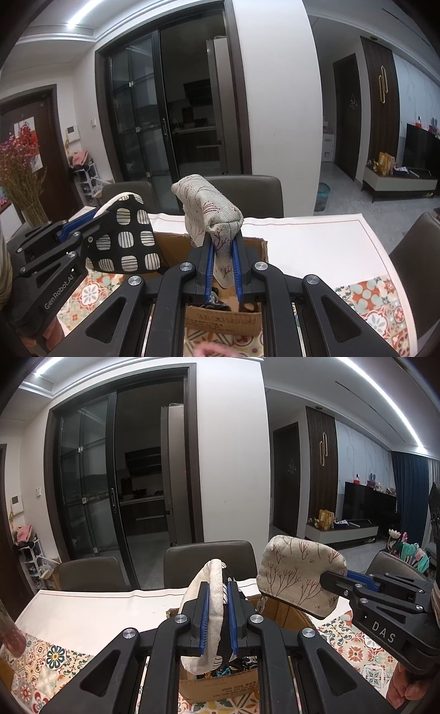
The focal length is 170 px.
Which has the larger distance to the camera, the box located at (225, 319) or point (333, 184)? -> point (333, 184)
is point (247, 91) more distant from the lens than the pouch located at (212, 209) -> yes
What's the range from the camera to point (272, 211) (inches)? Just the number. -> 24.6
